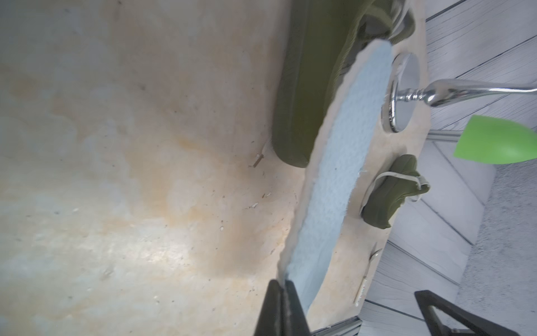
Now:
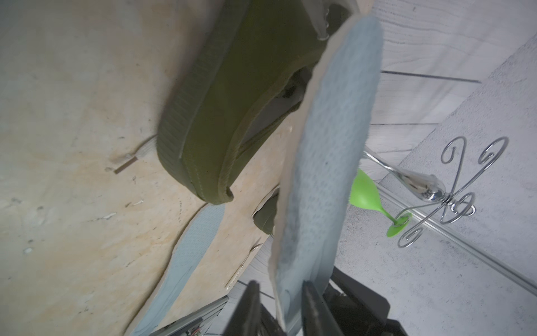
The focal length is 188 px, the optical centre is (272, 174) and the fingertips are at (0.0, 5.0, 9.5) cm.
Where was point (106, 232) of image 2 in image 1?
[254, 219]
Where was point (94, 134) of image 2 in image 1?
[240, 141]
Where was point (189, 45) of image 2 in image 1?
[276, 62]
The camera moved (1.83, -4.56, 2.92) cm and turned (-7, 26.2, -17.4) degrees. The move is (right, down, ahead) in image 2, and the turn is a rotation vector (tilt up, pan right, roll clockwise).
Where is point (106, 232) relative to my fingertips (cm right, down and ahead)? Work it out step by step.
Same point in image 1: (254, 219)
Lens distortion: small
With the camera's turn undone = (254, 219) rotated by (7, -26.2, 17.4) degrees = (147, 178)
Shift in y = 178 − 232 = -54 px
Pixels from centre = 178 − 174 = 4 px
Depth = (focal length × move down − pixels from centre × move ahead) / shift = (188 × (-4.56) − 4 × 2.92) / (-54) = (-857.28 − 11.68) / (-54) = -868.96 / (-54) = 16.1 cm
Right of the camera ≈ -14.4 cm
Down from the camera ≈ 4.6 cm
Offset = (right, down, depth) − fingertips = (-14.4, 4.6, 16.1) − (0.0, 5.0, 9.5) = (-14.4, -0.4, 6.6) cm
Would the fingertips close on that exact spot? no
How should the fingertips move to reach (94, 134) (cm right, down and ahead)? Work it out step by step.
Same point in image 1: (240, 141)
Lens distortion: small
With the camera's turn undone = (240, 141) rotated by (7, -26.2, 17.4) degrees = (154, 82)
Shift in x = 154 − 94 = 60 px
Pixels from centre = 154 − 272 = -118 px
Depth = (focal length × move right − pixels from centre × move ahead) / shift = (188 × 1.83 − (-118) × 2.92) / 60 = (344.04 − (-344.56)) / 60 = 688.6 / 60 = 11.5 cm
Right of the camera = (x − centre x) × depth / focal length = (94 − 272) × 11.5 / 188 = -10.9 cm
Down from the camera = (y − centre y) × depth / focal length = (134 − 174) × 11.5 / 188 = -2.4 cm
Offset = (right, down, depth) − fingertips = (-10.9, -2.4, 11.5) − (0.0, 5.0, 9.5) = (-10.9, -7.4, 2.0) cm
Would the fingertips close on that exact spot? no
